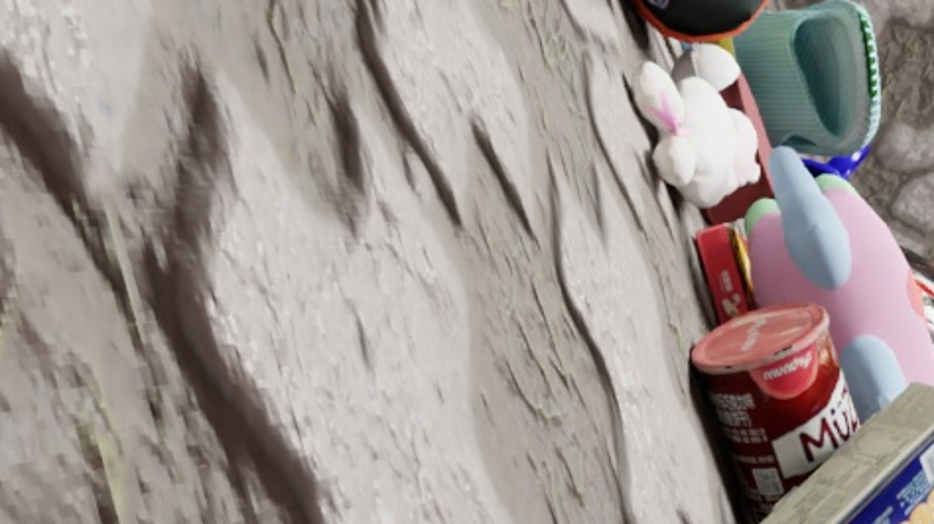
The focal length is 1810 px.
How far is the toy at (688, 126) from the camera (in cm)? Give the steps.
Edges: (660, 65), (702, 210)
Physical size ≈ 8.5 cm
Size in the image = √((702 - 660)² + (210 - 65)²) = 151 px
Depth = focal length · physical size / size in the image = 1810 · 8.5 / 151 = 101.9 cm
